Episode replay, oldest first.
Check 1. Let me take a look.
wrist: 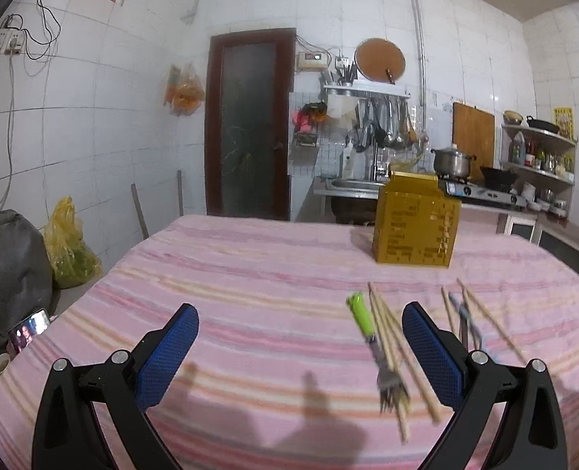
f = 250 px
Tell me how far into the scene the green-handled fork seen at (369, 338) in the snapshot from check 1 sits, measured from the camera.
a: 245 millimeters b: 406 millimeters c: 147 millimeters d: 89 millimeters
a
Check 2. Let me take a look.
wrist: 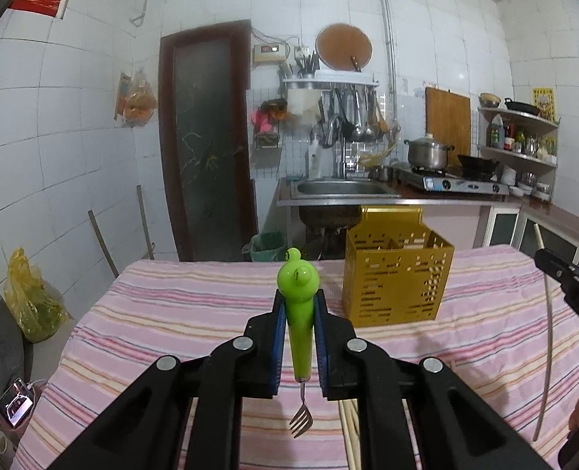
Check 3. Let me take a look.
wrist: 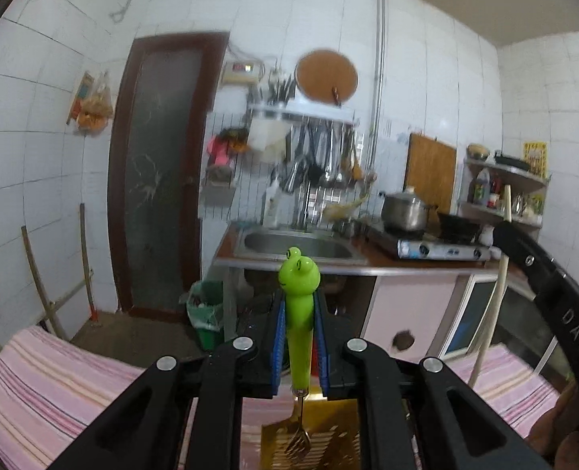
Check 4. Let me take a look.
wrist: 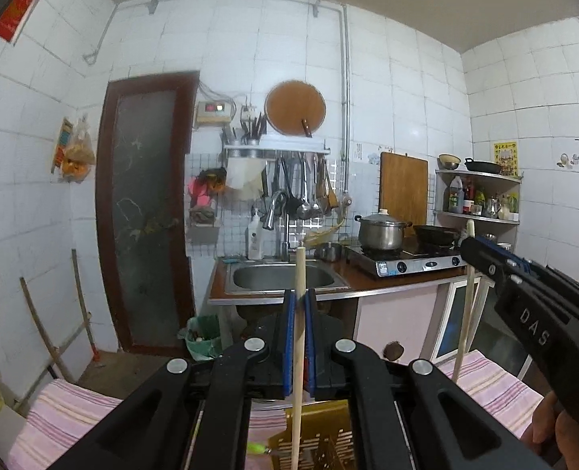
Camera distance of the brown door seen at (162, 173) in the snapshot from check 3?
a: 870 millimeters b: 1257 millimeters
b
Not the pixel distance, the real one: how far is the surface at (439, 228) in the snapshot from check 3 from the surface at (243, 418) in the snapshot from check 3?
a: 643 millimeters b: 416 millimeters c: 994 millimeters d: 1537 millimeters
d
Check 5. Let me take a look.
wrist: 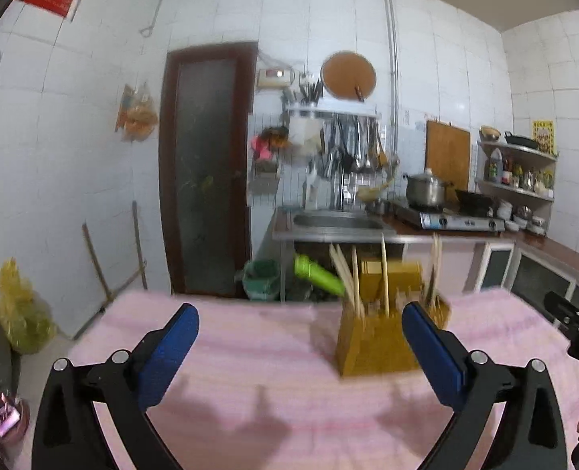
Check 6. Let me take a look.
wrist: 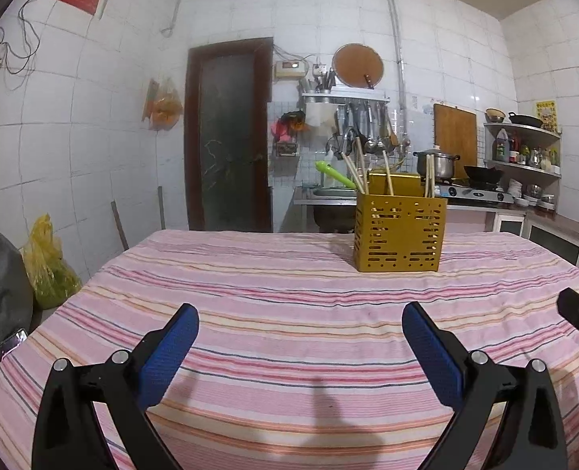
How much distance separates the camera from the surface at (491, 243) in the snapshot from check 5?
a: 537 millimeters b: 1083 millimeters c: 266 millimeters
b
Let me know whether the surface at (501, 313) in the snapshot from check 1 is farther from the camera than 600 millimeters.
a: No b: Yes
a
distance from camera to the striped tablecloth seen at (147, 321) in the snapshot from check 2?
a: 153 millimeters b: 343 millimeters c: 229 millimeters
b
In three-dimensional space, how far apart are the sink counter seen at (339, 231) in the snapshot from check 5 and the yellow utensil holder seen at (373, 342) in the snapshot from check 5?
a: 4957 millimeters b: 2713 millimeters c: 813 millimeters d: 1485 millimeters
c
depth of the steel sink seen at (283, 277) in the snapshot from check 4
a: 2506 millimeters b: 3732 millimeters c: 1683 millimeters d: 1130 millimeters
d
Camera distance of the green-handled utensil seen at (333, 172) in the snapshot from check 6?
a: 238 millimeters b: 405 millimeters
b
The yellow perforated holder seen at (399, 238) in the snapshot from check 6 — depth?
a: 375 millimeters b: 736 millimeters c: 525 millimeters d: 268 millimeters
a
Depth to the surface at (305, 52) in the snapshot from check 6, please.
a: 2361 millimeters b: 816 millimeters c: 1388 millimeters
c
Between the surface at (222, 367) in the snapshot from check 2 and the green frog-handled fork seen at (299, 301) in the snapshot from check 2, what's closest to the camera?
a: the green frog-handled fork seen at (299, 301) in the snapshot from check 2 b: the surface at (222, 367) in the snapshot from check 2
b
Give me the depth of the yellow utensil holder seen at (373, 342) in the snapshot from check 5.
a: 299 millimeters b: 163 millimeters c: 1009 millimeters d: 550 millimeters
a
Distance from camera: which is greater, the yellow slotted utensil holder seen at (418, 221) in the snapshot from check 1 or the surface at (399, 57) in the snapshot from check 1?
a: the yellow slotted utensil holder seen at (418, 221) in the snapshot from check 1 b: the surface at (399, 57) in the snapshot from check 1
b
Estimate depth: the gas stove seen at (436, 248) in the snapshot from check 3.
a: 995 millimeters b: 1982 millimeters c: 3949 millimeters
a
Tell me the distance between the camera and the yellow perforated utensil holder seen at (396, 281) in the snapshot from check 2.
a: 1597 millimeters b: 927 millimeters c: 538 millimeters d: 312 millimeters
d
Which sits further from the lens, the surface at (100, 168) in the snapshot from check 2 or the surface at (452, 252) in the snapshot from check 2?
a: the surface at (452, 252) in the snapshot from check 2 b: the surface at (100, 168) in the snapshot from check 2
b
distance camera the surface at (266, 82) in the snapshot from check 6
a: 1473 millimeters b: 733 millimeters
a
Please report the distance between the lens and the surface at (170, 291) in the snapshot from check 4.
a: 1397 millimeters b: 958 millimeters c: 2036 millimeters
a
